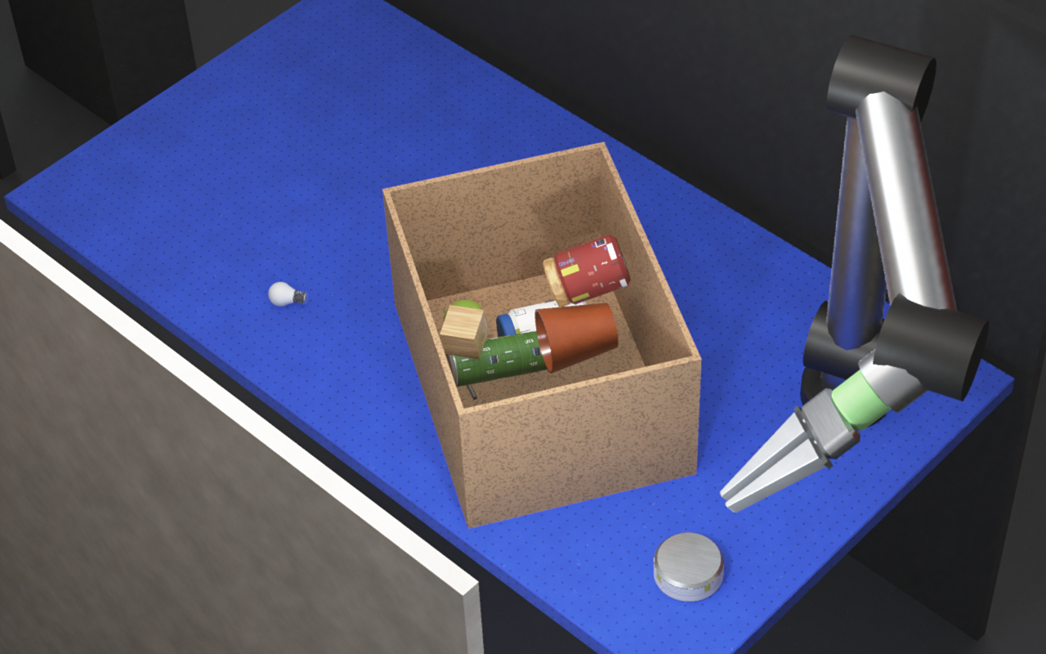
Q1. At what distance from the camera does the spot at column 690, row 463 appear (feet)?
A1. 9.1 ft

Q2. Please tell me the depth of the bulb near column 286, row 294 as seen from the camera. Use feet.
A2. 9.8 ft

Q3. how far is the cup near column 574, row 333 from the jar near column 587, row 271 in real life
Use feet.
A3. 0.3 ft

